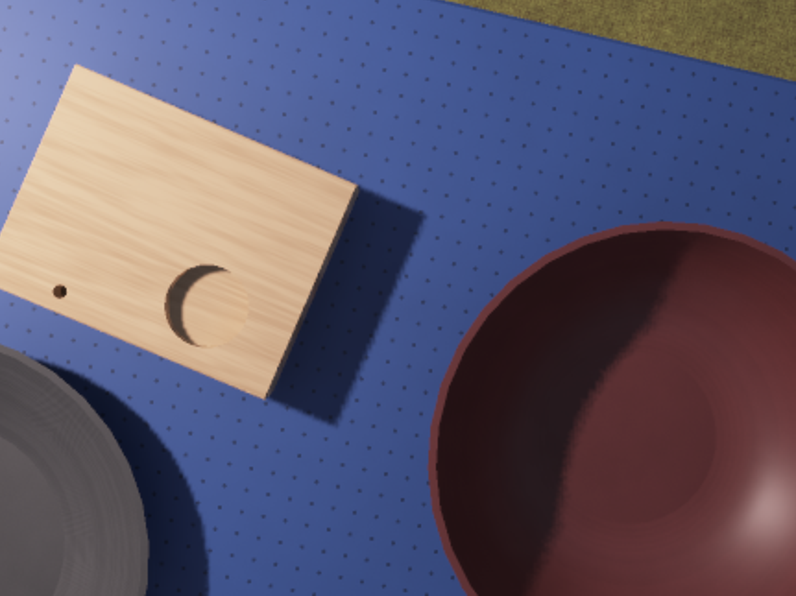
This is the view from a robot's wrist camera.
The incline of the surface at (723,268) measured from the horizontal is 59°.
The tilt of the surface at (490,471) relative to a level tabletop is 43°.
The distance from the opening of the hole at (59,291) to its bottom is 0.01 m.
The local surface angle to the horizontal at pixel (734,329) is 42°.
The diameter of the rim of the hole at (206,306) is 0.03 m.
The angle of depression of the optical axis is 88°.
